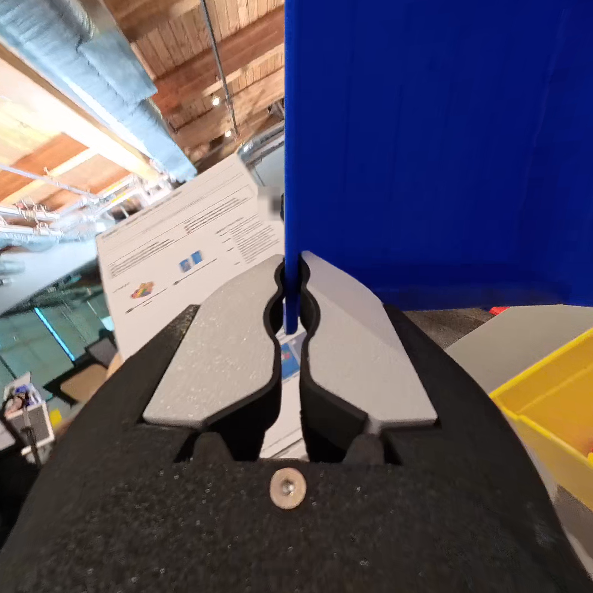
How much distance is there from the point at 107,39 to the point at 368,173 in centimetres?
239.3

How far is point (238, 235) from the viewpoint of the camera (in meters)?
0.437

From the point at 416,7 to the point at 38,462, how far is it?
3.041 m

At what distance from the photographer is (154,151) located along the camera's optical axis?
320.9cm

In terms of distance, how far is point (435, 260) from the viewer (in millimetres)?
219

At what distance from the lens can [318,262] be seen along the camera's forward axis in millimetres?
116

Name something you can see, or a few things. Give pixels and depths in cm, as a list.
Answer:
- white poster board [182, 249]: 45.0 cm
- blue box [459, 113]: 18.8 cm
- grey counter [509, 331]: 51.0 cm
- yellow box [556, 378]: 28.3 cm

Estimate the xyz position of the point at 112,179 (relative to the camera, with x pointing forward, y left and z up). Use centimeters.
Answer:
(476.8, 298.7, 192.7)

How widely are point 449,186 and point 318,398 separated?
19.2cm

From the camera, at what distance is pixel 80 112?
101.15 inches

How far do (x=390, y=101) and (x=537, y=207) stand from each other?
128 millimetres

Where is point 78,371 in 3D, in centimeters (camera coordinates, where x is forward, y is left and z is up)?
(235.2, 168.1, -56.6)

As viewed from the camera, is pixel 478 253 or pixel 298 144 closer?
pixel 298 144

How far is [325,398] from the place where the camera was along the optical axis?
0.069 m

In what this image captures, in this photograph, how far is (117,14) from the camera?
2.222m

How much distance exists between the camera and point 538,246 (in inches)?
8.39

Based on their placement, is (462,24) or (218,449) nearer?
(218,449)

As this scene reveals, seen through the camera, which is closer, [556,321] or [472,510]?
[472,510]
